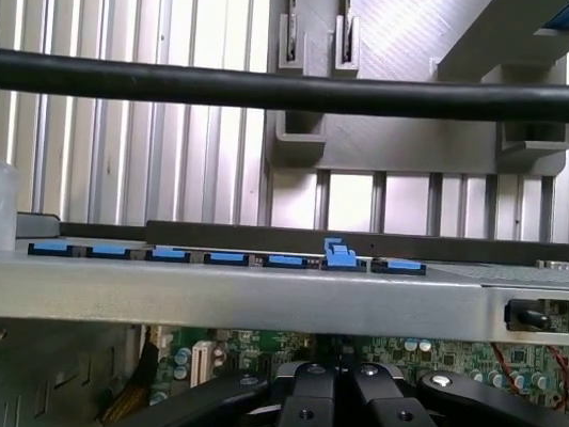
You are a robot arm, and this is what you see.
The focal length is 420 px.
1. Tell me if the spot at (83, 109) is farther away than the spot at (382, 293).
yes
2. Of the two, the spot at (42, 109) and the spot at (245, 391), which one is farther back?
the spot at (42, 109)
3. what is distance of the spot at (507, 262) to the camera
10.6 inches
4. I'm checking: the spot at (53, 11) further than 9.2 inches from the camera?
yes
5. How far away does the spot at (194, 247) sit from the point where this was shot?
11.0 inches
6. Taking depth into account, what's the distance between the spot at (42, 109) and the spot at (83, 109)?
1.2 inches
